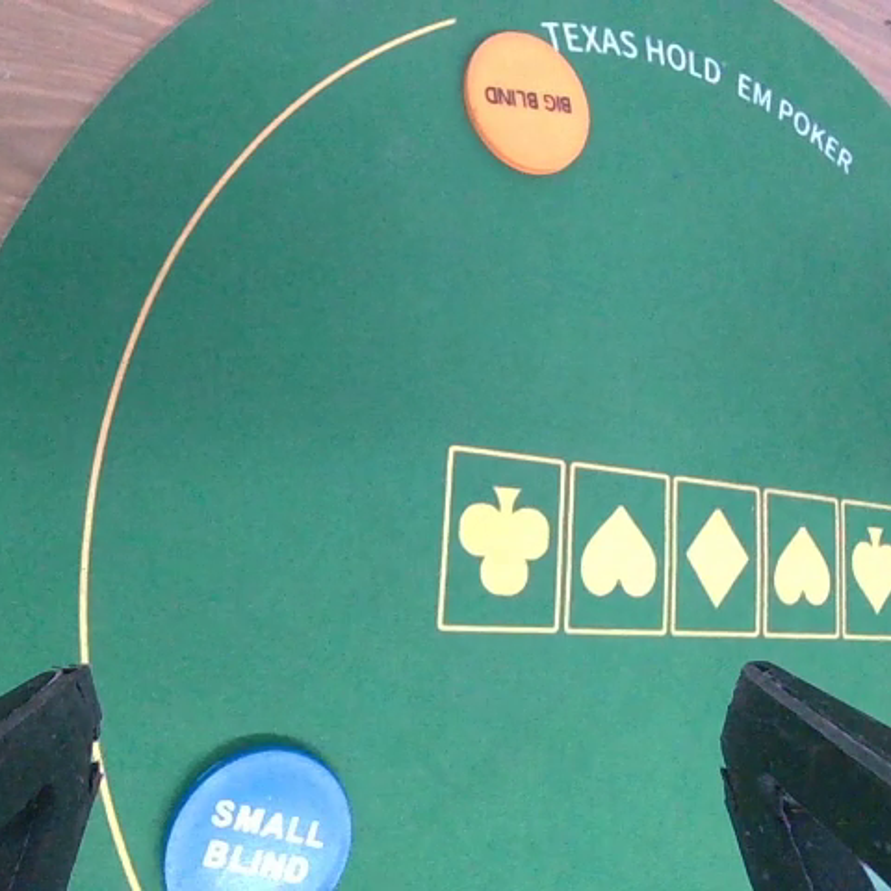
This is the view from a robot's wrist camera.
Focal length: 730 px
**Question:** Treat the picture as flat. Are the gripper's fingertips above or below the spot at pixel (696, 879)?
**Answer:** The gripper's fingertips appear above the spot at pixel (696, 879) in the picture.

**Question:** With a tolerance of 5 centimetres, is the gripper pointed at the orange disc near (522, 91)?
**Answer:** no

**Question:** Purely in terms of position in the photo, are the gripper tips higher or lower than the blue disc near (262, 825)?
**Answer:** The gripper tips are higher in the photo.

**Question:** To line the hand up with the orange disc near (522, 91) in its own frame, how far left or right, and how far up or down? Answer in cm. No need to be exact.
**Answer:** The alignment correction needed for the orange disc near (522, 91) in the end effector's frame is 4 centimetres right and 8 centimetres up.

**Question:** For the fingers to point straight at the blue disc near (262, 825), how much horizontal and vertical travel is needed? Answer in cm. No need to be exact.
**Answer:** To aim the arm at the blue disc near (262, 825), jog it 4 centimetres left and 9 centimetres down.

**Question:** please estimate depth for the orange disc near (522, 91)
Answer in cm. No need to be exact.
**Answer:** From the lens, the orange disc near (522, 91) is about 24 centimetres away.

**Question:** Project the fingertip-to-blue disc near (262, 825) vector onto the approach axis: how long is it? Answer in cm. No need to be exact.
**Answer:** The gripper's remaining advance to be level with the blue disc near (262, 825) is 5 centimetres.

